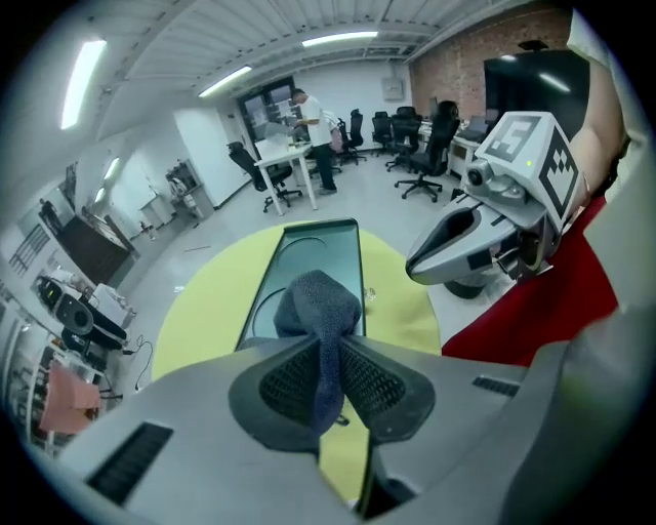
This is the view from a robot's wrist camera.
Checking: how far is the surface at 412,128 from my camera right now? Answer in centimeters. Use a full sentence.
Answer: From the look of it, the surface at 412,128 is 199.7 centimeters from the camera.
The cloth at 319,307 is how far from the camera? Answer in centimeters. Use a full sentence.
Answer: The cloth at 319,307 has a depth from the camera of 10.2 centimeters.
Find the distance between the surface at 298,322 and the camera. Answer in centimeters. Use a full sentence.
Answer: The z-distance from the camera to the surface at 298,322 is 10.5 centimeters.
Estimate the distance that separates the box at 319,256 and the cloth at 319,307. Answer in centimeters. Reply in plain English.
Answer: Straight-line distance, the box at 319,256 to the cloth at 319,307: 13.8 centimeters.
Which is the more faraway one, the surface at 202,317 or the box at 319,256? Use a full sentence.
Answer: Comparing the surface at 202,317 with the box at 319,256, the object at greater depth is the surface at 202,317.
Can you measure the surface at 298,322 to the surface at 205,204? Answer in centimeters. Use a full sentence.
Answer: Between the surface at 298,322 and the surface at 205,204, the distance is 400.6 centimeters.
